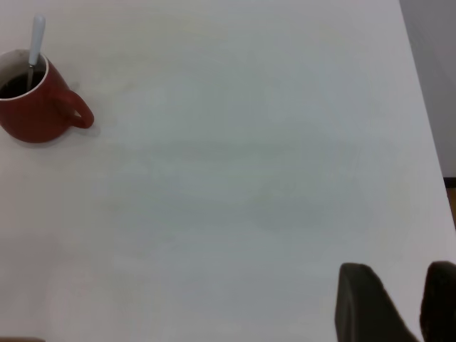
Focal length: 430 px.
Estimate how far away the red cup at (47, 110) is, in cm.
56.0
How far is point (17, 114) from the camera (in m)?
0.507
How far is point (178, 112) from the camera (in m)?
0.586
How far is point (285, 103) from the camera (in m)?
0.593
